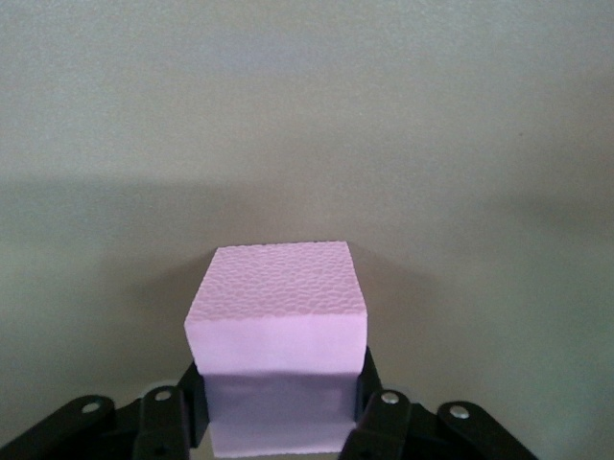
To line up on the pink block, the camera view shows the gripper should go up.
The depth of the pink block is 12 cm.
